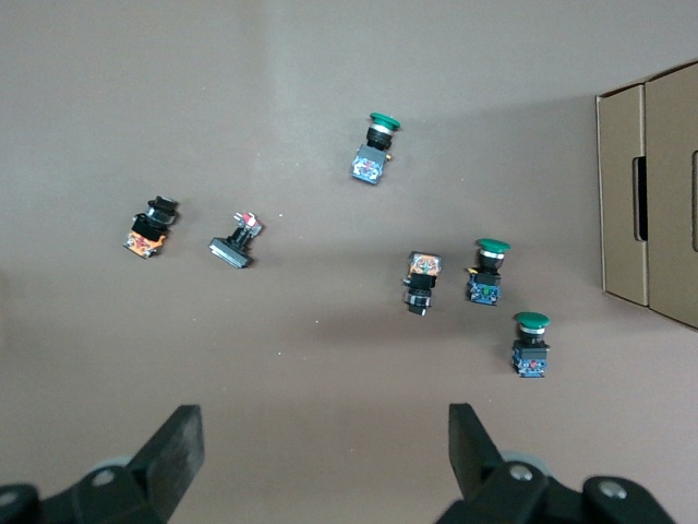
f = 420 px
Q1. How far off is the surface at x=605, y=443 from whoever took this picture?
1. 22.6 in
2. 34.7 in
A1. 1

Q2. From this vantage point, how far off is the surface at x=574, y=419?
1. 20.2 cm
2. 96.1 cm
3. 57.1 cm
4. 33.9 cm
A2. 3

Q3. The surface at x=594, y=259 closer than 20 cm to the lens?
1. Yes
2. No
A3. 2

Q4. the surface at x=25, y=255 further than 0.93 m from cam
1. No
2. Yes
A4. 1

